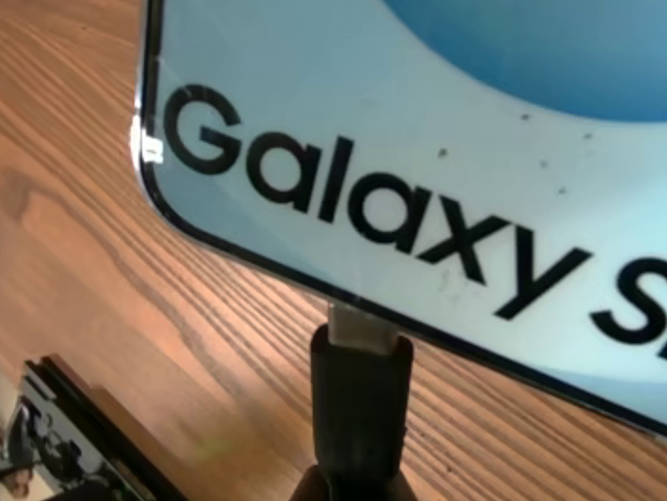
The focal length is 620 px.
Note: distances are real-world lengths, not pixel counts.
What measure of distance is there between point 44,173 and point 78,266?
7.7 cm

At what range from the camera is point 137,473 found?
1.352 feet

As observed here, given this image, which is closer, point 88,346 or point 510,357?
point 510,357

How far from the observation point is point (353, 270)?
6.0 centimetres

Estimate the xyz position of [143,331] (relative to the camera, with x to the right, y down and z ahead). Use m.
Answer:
(-0.127, 0.054, 0.416)

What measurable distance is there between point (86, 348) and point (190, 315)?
0.120 metres

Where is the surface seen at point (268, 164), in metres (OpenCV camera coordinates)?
(-0.006, -0.008, 0.058)

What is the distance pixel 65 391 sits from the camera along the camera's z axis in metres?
0.461

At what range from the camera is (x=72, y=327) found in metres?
0.467

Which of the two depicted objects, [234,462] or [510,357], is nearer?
[510,357]

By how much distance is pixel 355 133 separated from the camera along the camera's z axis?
5.4 cm

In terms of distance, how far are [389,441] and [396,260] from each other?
0.038 meters

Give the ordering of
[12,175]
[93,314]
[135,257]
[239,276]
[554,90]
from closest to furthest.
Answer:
[554,90]
[239,276]
[135,257]
[93,314]
[12,175]

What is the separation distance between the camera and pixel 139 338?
0.420 m

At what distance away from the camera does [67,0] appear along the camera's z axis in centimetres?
43.2

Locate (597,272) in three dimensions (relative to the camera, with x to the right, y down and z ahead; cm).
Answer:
(2.3, 0.2, 5.2)

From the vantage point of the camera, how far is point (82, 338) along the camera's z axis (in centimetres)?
46.0

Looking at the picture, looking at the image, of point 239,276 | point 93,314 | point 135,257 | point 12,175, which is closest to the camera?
point 239,276

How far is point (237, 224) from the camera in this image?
0.063 metres

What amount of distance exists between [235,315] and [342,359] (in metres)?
0.287

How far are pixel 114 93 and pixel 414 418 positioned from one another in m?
0.284

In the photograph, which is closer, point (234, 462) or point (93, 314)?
point (234, 462)

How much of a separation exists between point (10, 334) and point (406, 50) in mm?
552
